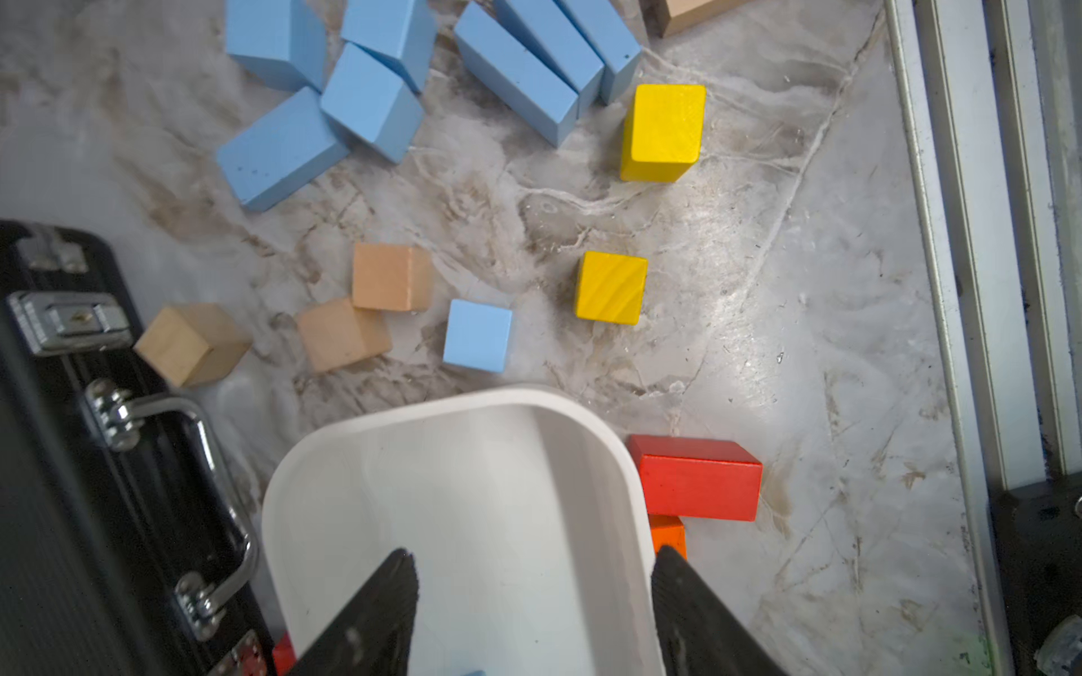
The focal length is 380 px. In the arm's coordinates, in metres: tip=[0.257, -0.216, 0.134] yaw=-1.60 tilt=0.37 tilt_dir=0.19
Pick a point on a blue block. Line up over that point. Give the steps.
Blue block: pixel (291, 146)
Where the gripper would land: (553, 421)
Offset right in the image ≈ -0.135 m
Offset up in the image ≈ 0.137 m
Image right, in the arm's axes = (cos(yaw), sin(yaw)) = (cos(-1.60), sin(-1.60)) = (-0.029, -1.000)
Image up, in the arm's axes = (-sin(yaw), cos(yaw)) = (1.000, -0.029)
Move = offset right · image right + offset up · image up = -0.135 · (-0.029, -1.000) + 0.137 · (1.000, -0.029) = (0.141, 0.131) m
Goal = tip + move = (0.257, -0.216) + (0.141, 0.131) = (0.398, -0.085) m
Distance to move = √(0.141² + 0.131²) = 0.192 m
Lined up already (within 0.02 m)? 0.192 ≥ 0.02, so no
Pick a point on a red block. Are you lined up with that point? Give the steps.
Red block: pixel (700, 477)
Where the gripper would land: (553, 421)
Offset right in the image ≈ 0.074 m
Offset up in the image ≈ -0.019 m
Image right, in the arm's axes = (cos(yaw), sin(yaw)) = (cos(-1.60), sin(-1.60)) = (-0.029, -1.000)
Image up, in the arm's axes = (-sin(yaw), cos(yaw)) = (1.000, -0.029)
Move = offset right · image right + offset up · image up = 0.074 · (-0.029, -1.000) + (-0.019) · (1.000, -0.029) = (-0.021, -0.073) m
Goal = tip + move = (0.257, -0.216) + (-0.021, -0.073) = (0.236, -0.289) m
Distance to move = √((-0.021)² + (-0.073)²) = 0.076 m
Lined up (within 0.02 m)? 0.076 ≥ 0.02, so no
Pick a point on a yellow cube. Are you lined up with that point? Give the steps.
Yellow cube: pixel (663, 125)
Where the gripper would land: (553, 421)
Offset right in the image ≈ 0.049 m
Offset up in the image ≈ 0.134 m
Image right, in the arm's axes = (cos(yaw), sin(yaw)) = (cos(-1.60), sin(-1.60)) = (-0.029, -1.000)
Image up, in the arm's axes = (-sin(yaw), cos(yaw)) = (1.000, -0.029)
Move = offset right · image right + offset up · image up = 0.049 · (-0.029, -1.000) + 0.134 · (1.000, -0.029) = (0.133, -0.053) m
Goal = tip + move = (0.257, -0.216) + (0.133, -0.053) = (0.390, -0.269) m
Distance to move = √(0.133² + (-0.053)²) = 0.143 m
Lined up (within 0.02 m)? 0.143 ≥ 0.02, so no
